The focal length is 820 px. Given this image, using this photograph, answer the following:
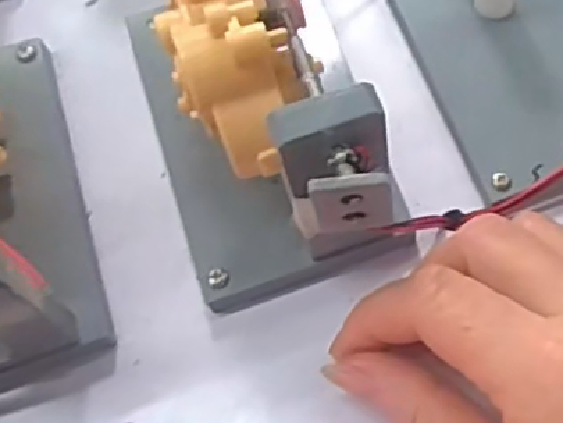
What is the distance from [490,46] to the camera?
29.4cm

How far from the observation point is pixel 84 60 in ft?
1.057

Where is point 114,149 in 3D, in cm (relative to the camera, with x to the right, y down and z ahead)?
(-5.5, -2.2, 30.8)

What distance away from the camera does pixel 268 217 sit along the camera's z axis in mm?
268

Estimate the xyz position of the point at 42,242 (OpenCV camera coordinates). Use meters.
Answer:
(-0.073, 0.010, 0.288)

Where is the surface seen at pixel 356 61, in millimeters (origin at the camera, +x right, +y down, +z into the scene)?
(29, -55, 302)

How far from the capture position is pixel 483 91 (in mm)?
288

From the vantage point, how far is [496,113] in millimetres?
283

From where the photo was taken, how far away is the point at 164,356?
27.0 centimetres

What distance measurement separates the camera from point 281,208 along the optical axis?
266 mm

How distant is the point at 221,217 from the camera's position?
27.2cm

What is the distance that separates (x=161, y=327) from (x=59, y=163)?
71mm

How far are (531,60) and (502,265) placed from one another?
0.339 feet

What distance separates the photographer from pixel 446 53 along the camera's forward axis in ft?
0.974
